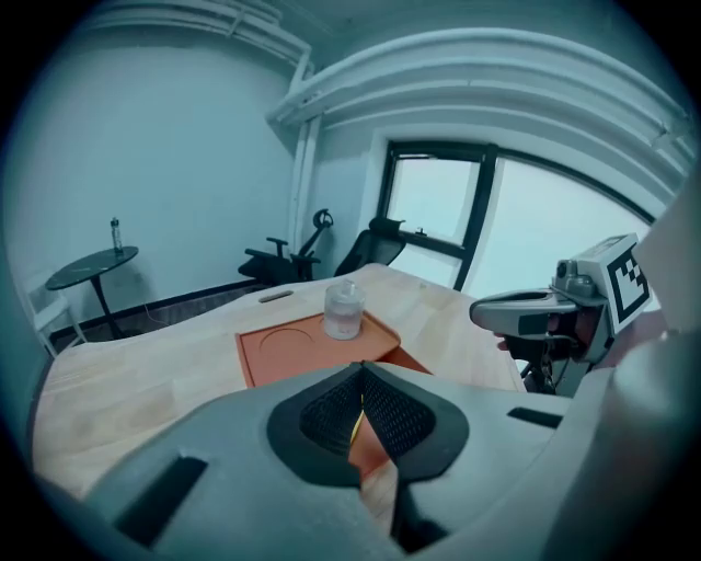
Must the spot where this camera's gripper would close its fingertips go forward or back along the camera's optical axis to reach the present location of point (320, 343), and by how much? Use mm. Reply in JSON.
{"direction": "forward", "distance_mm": 144}

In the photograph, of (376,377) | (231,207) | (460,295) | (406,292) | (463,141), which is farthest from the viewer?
(231,207)

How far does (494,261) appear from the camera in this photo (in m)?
1.08

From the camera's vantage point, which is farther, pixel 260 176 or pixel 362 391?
pixel 260 176

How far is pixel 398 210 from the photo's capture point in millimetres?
1511

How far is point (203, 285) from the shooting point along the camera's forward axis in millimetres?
1449

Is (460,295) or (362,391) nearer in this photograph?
(362,391)

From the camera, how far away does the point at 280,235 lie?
1.98 metres

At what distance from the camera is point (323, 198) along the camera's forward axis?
1.65 meters

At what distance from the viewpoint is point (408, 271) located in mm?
1555

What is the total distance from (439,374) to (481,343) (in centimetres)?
22.5

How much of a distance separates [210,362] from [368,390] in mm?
322

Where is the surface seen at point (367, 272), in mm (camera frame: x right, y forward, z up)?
(58, 845, 41)

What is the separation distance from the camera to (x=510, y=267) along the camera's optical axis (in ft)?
3.29

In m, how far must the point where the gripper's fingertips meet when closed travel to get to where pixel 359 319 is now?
0.17

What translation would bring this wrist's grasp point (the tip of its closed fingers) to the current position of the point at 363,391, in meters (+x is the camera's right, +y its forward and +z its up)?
(-0.003, -0.013, -0.020)

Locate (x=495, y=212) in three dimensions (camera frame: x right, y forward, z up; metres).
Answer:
(1.072, 1.001, 0.526)

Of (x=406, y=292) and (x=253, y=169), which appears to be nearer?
(x=406, y=292)

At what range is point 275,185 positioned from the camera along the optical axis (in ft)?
5.50

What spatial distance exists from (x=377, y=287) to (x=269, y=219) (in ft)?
5.75

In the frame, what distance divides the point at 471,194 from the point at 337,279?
1.26 meters

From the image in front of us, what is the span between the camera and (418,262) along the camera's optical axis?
4.834 ft

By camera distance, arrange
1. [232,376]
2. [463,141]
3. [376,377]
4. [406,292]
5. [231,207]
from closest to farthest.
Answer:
[376,377]
[232,376]
[406,292]
[463,141]
[231,207]

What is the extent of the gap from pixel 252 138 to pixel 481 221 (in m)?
2.30

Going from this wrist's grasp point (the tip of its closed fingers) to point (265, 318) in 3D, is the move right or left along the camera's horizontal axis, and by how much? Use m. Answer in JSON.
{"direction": "left", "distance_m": 0.236}

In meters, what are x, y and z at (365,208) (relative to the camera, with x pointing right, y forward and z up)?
(0.082, 1.426, 0.647)

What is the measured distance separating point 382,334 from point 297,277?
1.21 metres
